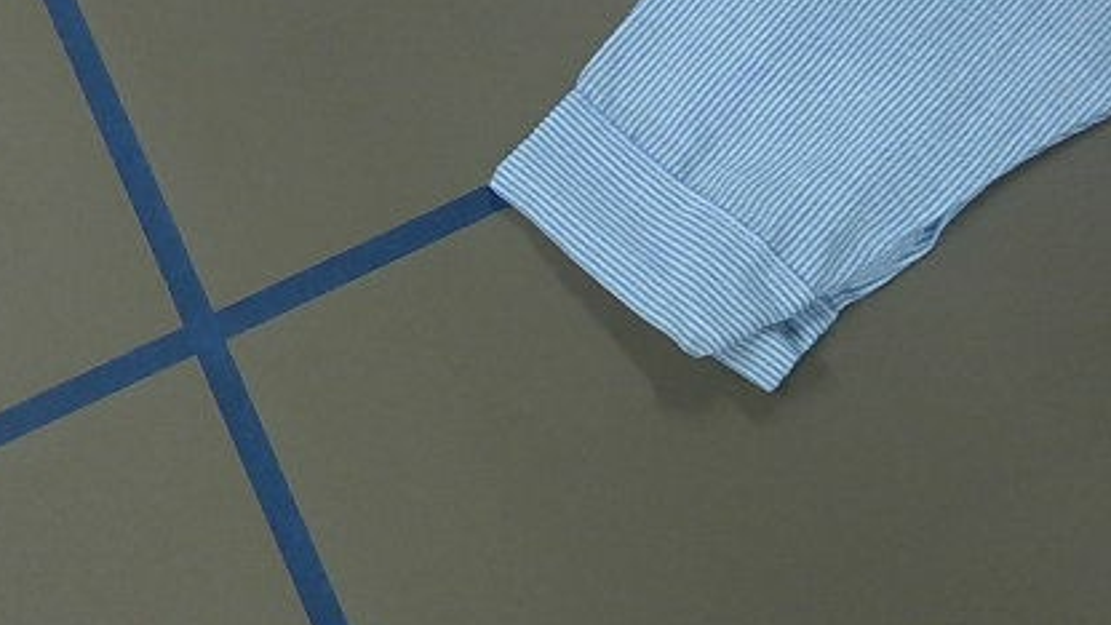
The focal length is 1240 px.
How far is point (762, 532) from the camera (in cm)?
38.8
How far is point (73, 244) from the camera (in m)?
0.402
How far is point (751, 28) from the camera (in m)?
0.423
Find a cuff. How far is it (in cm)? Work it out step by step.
Pixel: (660, 247)
Opposite edges: (527, 137), (799, 357)
Size in pixels = sqrt((799 - 527)^2 + (357 - 137)^2) = 350 px
True size ≈ 11.3 cm
Distance from the camera = focal length * true size / size in pixels = 1240 * 11.3 / 350 = 40.0 cm
